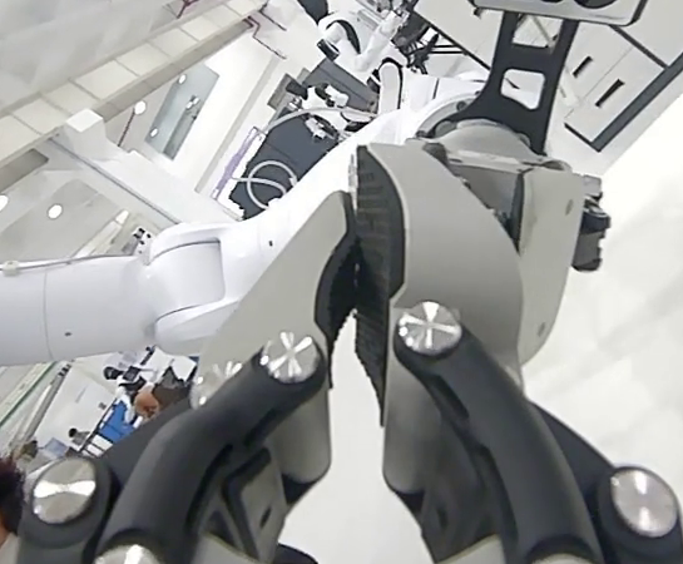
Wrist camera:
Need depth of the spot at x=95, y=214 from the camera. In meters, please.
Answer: roughly 5.776 m
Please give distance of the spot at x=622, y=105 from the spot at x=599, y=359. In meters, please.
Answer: roughly 2.069 m
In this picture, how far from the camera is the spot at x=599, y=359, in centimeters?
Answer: roughly 42.5 cm
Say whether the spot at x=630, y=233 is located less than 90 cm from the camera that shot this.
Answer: yes
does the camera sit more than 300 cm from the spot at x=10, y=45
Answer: yes
